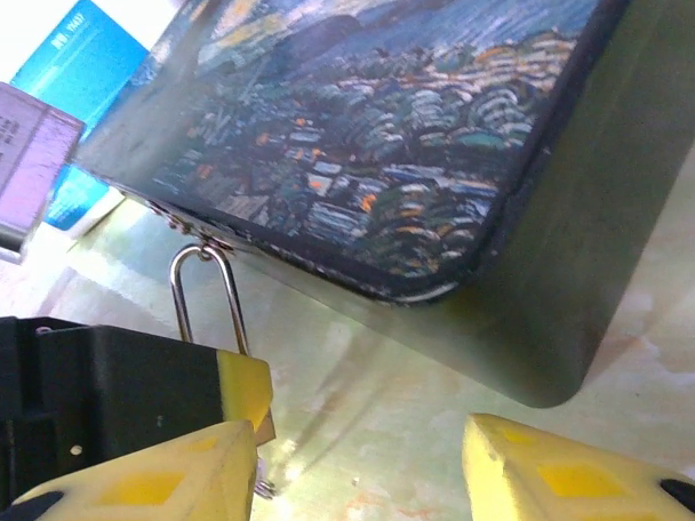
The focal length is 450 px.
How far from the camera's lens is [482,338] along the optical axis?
3.30 inches

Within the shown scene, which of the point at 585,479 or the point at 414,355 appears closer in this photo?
the point at 585,479

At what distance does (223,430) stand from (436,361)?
90mm

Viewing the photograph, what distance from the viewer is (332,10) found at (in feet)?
0.446

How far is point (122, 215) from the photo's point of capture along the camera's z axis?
0.393 metres

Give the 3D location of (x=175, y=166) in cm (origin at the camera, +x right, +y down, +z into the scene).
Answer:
(-5.7, -3.1, 14.8)

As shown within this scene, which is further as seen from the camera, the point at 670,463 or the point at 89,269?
the point at 89,269

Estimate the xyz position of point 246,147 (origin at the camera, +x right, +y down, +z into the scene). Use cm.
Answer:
(-2.8, -3.1, 12.4)

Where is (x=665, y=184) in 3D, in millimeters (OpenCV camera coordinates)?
(96, -23, 132)

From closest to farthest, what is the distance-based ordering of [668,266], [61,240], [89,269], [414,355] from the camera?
[668,266] < [414,355] < [89,269] < [61,240]

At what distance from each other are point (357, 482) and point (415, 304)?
0.109m

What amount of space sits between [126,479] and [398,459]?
9.8cm

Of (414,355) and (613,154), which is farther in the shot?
(414,355)

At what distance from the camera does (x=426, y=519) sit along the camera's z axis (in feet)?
0.438

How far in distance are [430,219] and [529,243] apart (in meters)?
0.017

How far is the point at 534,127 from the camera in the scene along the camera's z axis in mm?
71

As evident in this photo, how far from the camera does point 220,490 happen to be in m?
0.072

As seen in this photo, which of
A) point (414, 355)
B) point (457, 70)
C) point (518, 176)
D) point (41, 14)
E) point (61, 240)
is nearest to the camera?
point (518, 176)

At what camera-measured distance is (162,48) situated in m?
0.236

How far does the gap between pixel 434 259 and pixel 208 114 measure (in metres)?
0.115

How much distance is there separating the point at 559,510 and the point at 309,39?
5.22 inches

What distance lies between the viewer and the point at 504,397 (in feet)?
0.450

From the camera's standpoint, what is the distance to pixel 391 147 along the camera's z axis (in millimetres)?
88
